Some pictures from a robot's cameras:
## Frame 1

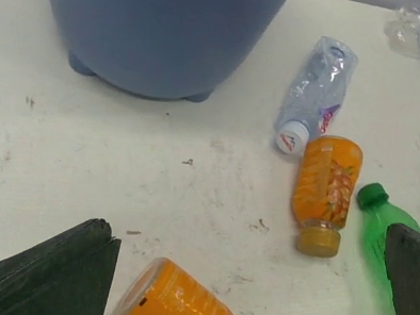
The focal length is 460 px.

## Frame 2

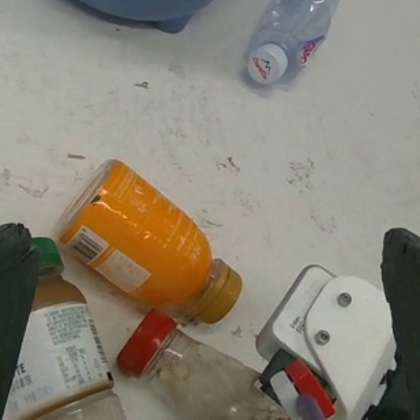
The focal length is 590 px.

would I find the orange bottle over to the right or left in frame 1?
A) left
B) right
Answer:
B) right
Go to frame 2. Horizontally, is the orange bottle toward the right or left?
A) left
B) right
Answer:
A) left
